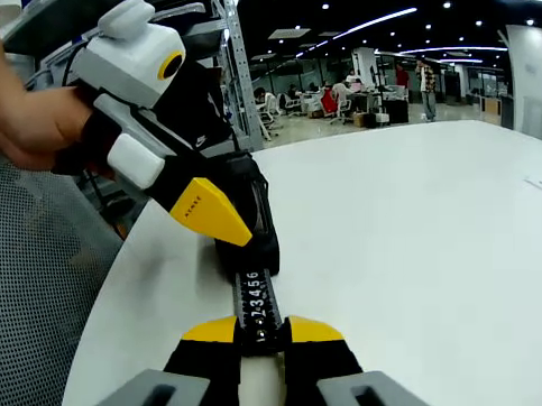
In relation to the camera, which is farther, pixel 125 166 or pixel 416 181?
pixel 416 181

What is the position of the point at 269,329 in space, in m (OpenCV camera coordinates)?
(0.000, 0.066, 0.112)

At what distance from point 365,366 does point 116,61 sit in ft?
0.75

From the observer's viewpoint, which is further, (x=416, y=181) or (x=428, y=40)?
(x=428, y=40)

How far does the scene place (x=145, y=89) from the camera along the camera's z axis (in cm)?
13.8

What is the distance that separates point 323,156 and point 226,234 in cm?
33.8

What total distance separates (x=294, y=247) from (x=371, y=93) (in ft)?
15.98

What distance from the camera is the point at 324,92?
15.769ft

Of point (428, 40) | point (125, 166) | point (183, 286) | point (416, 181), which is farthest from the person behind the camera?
point (428, 40)

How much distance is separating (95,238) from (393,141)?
1.843 feet

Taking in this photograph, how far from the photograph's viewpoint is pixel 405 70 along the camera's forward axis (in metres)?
4.85

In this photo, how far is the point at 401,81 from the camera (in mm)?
4913

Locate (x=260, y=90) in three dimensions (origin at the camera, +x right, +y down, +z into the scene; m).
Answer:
(-0.236, -2.785, 5.390)

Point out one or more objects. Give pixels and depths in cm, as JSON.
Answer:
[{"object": "blade", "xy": [255, 304], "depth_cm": 13.1}]

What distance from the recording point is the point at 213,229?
0.432 feet

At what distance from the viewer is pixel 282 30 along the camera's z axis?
15.025 ft

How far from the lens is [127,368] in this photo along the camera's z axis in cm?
10.4

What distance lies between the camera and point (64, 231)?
180 millimetres
